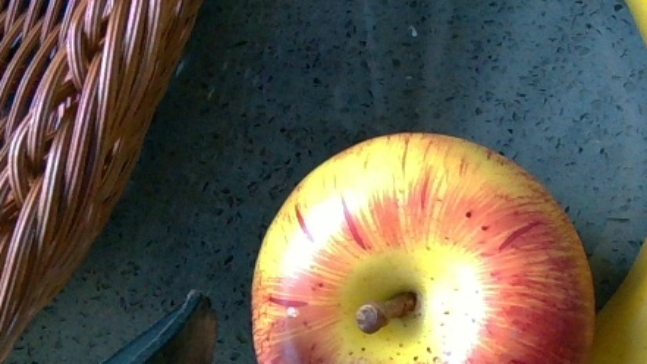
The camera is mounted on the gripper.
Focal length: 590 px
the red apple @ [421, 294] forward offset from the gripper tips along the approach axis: 1.0 centimeters
